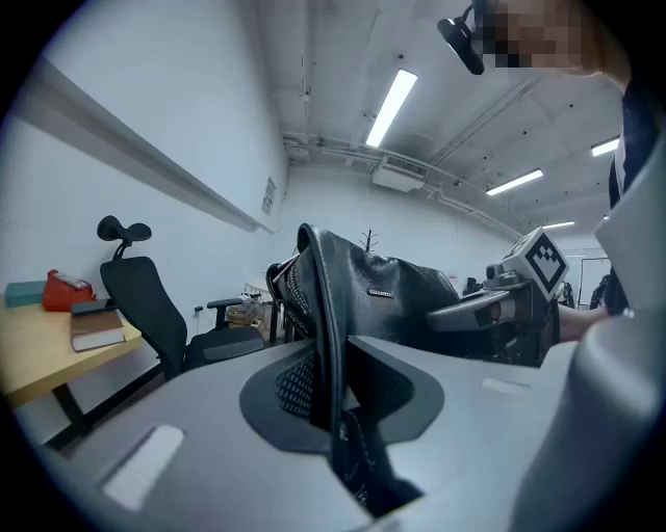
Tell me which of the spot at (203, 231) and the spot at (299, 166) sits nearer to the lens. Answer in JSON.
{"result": "spot at (203, 231)"}
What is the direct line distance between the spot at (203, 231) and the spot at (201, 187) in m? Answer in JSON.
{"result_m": 0.40}
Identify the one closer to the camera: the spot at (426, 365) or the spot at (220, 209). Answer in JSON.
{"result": "spot at (426, 365)"}
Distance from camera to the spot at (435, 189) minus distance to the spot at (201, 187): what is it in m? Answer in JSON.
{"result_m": 1.73}
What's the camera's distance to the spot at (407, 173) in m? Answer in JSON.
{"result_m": 2.47}
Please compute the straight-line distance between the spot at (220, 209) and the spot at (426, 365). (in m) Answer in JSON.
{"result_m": 1.88}
